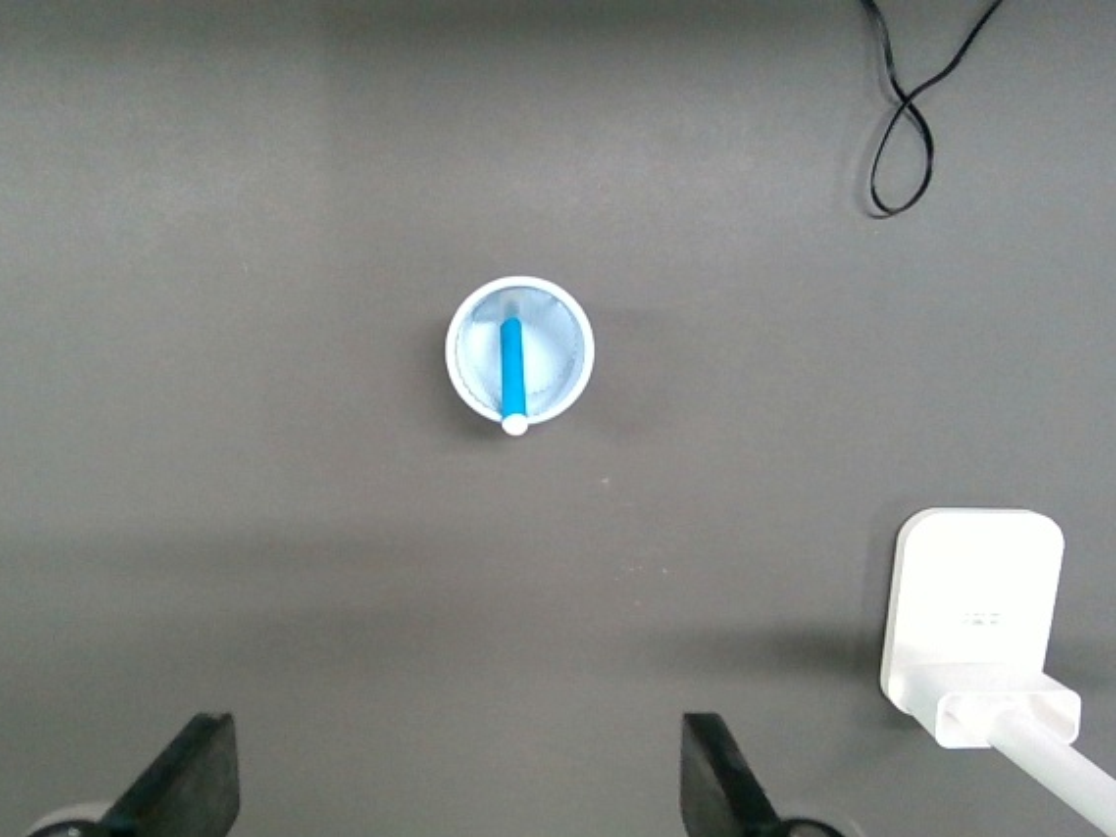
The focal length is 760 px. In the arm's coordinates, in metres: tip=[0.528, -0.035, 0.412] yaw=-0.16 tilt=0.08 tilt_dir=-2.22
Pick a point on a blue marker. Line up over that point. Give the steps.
Blue marker: pixel (512, 332)
Where the gripper would land: (493, 451)
Offset right in the picture: about 0.015 m
Offset up in the picture: about 0.089 m
Picture right, in the arm's axes = (cos(yaw), sin(yaw)) = (cos(-0.16), sin(-0.16)) = (0.987, -0.159)
Picture up, in the arm's axes = (-sin(yaw), cos(yaw)) = (0.159, 0.987)
Move = offset right * picture right + offset up * picture up = 0.015 * (0.987, -0.159) + 0.089 * (0.159, 0.987) = (0.029, 0.085) m
Target = tip + move = (0.528, -0.035) + (0.029, 0.085) = (0.557, 0.050) m
Length of the move = sqrt(0.029^2 + 0.085^2) = 0.090 m
Lined up before the move (within 0.02 m)? 0.090 >= 0.02, so no
